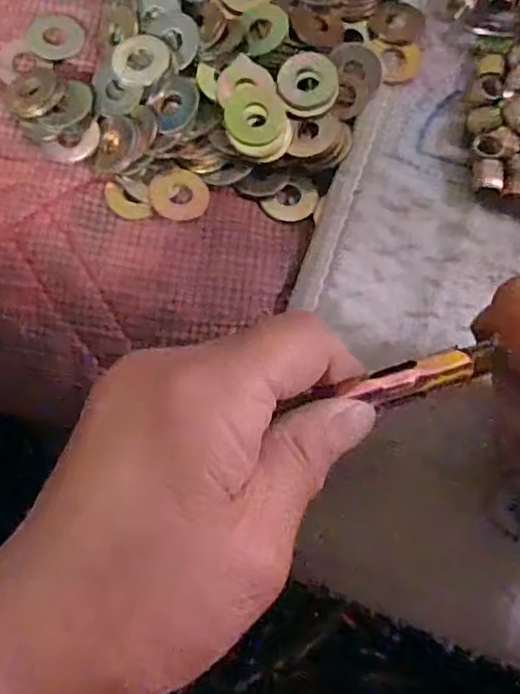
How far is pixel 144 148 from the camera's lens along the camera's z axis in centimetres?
24.9

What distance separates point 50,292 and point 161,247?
0.05m

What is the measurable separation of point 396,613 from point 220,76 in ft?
0.73

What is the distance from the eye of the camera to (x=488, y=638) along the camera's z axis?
25.9cm

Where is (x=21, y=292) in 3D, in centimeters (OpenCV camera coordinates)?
(-9.4, -2.2, 24.6)

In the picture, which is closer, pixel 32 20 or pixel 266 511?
pixel 266 511

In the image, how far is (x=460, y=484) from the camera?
0.24m

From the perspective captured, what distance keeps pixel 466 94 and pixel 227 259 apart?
129mm

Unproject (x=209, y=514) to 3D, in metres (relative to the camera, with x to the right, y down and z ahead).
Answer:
(-0.012, 0.038, 0.155)

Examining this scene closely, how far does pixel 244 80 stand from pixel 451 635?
9.15 inches

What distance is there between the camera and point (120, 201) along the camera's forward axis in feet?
0.83

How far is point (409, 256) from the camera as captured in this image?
0.828 ft

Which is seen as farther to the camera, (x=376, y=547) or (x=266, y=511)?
(x=376, y=547)

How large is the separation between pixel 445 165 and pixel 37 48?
0.601 ft

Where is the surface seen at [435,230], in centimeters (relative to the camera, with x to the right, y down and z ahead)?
(7.0, -4.7, 25.4)

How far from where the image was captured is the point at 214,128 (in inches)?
10.07

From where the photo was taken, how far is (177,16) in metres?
0.26

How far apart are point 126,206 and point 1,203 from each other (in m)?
0.05

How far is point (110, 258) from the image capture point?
0.803ft

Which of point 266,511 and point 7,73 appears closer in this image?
point 266,511

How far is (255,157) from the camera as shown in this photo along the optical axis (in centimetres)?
25.3
